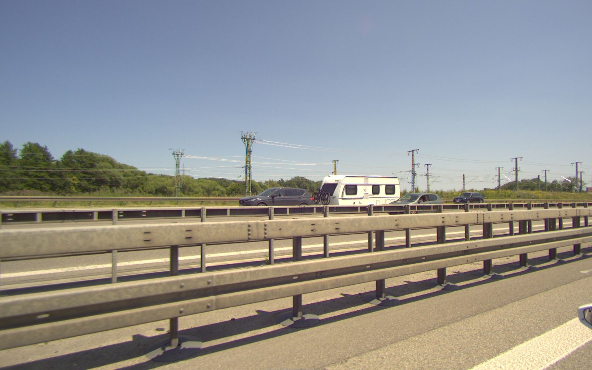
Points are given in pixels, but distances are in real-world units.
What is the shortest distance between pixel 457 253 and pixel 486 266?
1647 millimetres

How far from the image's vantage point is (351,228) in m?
3.69

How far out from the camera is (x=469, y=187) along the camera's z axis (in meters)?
54.0

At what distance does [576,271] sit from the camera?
568 centimetres

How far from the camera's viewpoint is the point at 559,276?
5.34m

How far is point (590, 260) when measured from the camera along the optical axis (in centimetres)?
661

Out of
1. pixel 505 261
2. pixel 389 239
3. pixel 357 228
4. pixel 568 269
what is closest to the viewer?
pixel 357 228

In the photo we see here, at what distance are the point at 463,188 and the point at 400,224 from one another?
5901 centimetres

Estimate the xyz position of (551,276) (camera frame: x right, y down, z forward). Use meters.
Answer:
(4.39, 1.49, 5.26)

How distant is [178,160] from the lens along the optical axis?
7050cm

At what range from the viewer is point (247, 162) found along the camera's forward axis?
172 feet

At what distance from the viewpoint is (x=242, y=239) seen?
2.99m

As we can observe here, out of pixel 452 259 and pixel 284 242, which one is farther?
pixel 452 259

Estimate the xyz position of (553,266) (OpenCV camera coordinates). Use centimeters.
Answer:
(506, 152, 603)

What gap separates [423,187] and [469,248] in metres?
48.0

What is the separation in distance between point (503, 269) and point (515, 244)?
0.79 meters

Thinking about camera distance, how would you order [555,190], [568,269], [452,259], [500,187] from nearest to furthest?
[452,259] < [568,269] < [500,187] < [555,190]

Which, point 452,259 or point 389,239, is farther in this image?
point 389,239

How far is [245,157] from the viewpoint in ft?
172

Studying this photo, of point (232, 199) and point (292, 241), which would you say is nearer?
point (292, 241)

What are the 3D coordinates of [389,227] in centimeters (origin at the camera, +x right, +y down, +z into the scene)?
(120, 51, 397)

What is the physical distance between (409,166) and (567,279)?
6965 cm

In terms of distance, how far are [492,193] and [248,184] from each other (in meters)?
45.4
